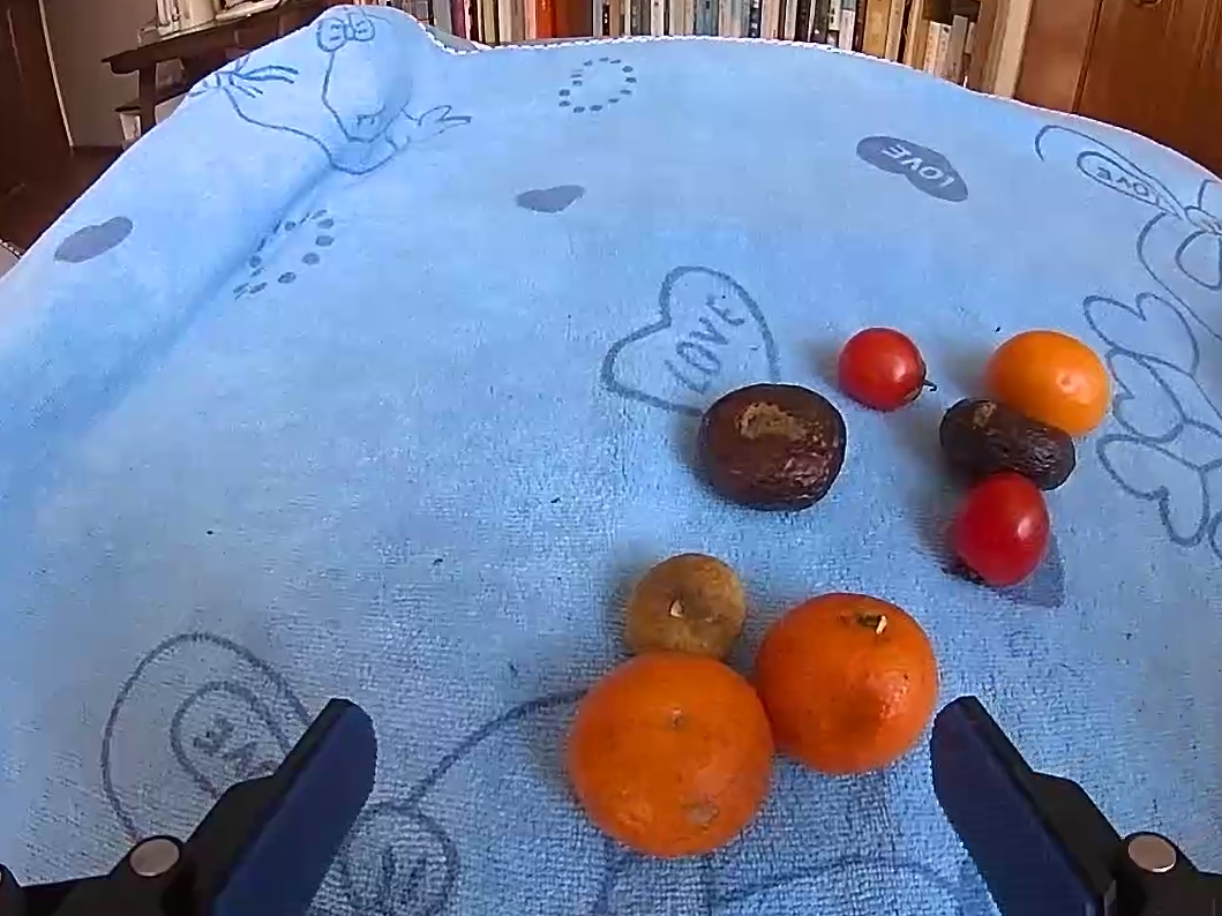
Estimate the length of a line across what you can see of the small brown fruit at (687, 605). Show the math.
Real size ≈ 2.5 cm
Edge pixels: (627, 602), (746, 609)
Size in pixels = sqrt((746 - 627)^2 + (609 - 602)^2) = 119 px
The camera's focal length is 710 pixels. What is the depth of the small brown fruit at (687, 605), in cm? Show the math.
Distance from the camera = focal length * real size / size in pixels = 710 * 2.5 / 119 = 14.9 cm
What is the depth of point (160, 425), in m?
0.198
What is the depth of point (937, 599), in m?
0.172
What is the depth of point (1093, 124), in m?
0.423
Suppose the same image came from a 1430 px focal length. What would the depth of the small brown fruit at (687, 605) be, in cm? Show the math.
Distance from the camera = focal length * real size / size in pixels = 1430 * 2.5 / 119 = 30.0 cm
